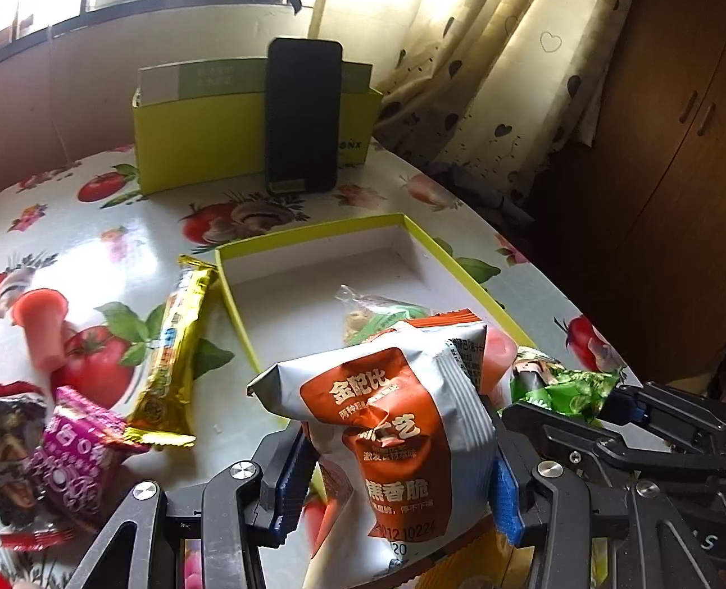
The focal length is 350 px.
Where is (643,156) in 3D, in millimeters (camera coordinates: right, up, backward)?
(675, 357, -588)

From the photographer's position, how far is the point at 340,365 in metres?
0.08

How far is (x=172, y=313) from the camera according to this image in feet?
0.58

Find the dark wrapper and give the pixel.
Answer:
(13,456)

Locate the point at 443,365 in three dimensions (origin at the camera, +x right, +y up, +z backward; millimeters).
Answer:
(21, -19, -88)

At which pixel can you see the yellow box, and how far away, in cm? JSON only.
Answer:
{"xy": [198, 147], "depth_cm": 29.1}

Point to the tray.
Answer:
(451, 254)

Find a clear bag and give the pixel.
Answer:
(372, 310)

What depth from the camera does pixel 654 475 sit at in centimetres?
7.4

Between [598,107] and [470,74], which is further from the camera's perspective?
[598,107]

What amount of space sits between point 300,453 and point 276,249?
0.539ft

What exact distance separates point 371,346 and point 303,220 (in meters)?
0.23

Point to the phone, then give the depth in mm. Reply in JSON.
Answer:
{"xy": [302, 113], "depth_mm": 296}

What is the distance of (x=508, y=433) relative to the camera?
87 millimetres

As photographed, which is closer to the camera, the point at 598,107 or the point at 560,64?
the point at 560,64

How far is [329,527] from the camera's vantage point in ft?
0.27

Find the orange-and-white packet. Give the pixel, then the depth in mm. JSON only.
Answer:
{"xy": [395, 456], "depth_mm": 71}

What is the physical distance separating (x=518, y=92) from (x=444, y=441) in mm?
820

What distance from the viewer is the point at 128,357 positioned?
0.569ft

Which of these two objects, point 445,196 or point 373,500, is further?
point 445,196

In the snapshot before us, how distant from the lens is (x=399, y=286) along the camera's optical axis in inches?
10.24

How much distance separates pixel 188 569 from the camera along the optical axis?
0.340ft

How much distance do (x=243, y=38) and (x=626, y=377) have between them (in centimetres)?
68.9
